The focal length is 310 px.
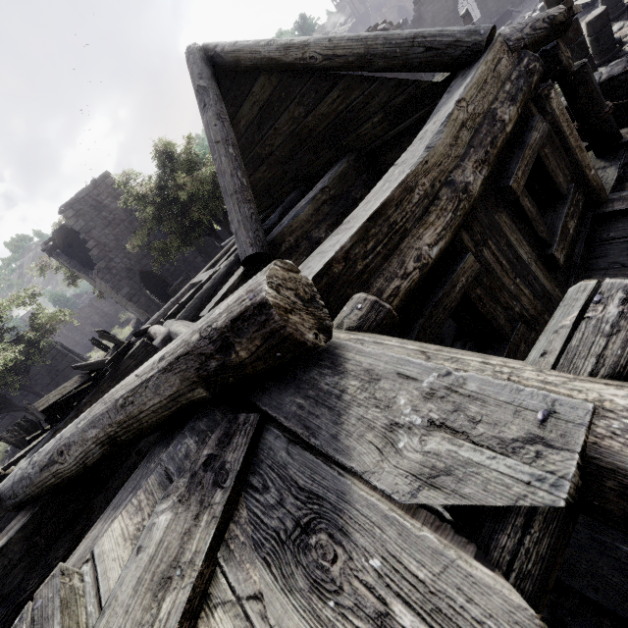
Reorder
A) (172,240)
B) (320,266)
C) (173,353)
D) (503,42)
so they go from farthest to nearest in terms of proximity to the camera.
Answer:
1. (172,240)
2. (503,42)
3. (320,266)
4. (173,353)

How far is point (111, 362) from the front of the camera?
691 centimetres

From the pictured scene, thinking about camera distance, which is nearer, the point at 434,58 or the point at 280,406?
the point at 280,406

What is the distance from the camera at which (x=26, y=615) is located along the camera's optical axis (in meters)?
1.32

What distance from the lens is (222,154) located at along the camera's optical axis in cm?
500

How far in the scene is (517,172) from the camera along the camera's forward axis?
11.6 feet

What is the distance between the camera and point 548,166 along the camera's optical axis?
13.3 feet

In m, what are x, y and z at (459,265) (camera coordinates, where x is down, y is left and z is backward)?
(-0.48, -1.43, -3.09)

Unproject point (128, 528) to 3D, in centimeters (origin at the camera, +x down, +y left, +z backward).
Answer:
(105, 91, -153)

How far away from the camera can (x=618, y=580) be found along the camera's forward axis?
2.41 meters

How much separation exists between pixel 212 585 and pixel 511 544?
0.98 m

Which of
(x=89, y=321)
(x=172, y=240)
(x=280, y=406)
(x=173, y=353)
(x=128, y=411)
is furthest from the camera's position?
(x=89, y=321)

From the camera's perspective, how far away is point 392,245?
2.70 meters

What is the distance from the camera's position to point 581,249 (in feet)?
14.7

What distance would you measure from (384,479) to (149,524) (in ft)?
3.63

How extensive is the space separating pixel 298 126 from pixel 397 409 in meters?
6.46

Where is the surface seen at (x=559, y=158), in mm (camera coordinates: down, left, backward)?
(-2146, -3391, -4332)

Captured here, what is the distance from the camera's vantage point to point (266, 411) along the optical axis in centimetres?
150

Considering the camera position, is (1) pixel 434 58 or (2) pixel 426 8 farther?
(2) pixel 426 8

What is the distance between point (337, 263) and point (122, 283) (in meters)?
23.1

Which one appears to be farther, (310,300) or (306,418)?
(310,300)

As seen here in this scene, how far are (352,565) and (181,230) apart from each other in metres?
18.1

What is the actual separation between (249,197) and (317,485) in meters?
4.49
